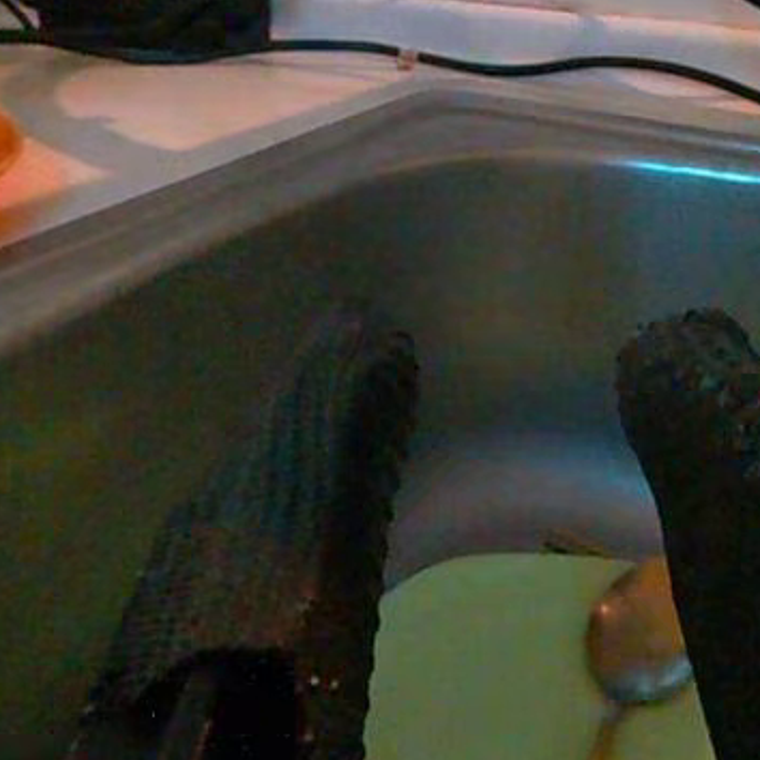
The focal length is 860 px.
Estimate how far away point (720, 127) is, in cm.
38.7
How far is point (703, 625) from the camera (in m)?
0.080
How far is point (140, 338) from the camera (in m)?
0.247
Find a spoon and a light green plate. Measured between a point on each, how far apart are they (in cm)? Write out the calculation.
Spoon: at (634, 647), depth ≈ 32.3 cm
Light green plate: at (488, 707), depth ≈ 30.9 cm
Offset across the image ≈ 5.8 cm
Depth offset = 32.3 - 30.9 = 1.4 cm
Straight-line distance = √(offset across the image² + depth offset²) = √(5.8² + 1.4²) = 6.0 cm
